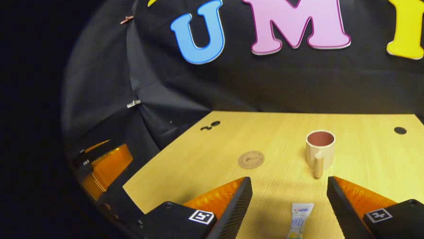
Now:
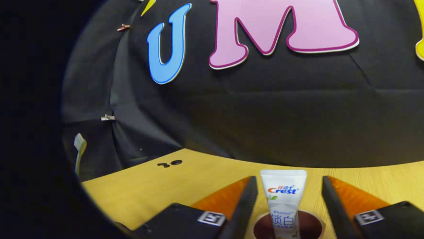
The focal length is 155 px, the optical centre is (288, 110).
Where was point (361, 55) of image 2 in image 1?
[351, 49]
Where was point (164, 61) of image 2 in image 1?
[201, 46]
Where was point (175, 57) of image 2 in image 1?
[214, 44]
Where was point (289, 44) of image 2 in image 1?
[309, 42]
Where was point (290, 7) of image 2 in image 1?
[310, 17]
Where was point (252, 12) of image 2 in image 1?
[282, 17]
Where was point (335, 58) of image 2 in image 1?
[336, 51]
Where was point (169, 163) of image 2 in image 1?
[210, 126]
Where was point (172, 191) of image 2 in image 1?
[230, 141]
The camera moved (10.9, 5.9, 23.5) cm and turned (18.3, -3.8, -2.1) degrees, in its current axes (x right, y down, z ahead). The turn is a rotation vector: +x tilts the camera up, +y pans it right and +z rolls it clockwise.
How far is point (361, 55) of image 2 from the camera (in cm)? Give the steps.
In image 1: (351, 49)
Lens distortion: too large to triangulate
Depth by eye ≈ 26.9 cm
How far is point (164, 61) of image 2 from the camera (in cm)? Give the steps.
In image 1: (201, 46)
Lens distortion: too large to triangulate
Depth by eye ≈ 39.5 cm
